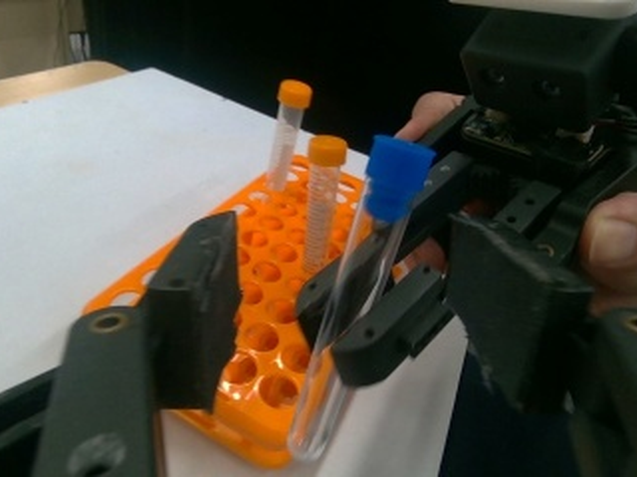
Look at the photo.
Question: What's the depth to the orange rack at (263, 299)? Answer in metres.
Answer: The depth is 0.241 metres.

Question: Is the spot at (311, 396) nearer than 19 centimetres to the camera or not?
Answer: yes

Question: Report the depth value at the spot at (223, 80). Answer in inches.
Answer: Somewhere near 51.4 inches.

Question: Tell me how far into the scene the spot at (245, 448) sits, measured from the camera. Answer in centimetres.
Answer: I'd estimate 20.0 centimetres.

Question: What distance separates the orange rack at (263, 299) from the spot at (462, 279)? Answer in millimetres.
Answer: roughly 160 millimetres

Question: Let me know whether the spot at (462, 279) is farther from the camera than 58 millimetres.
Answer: yes

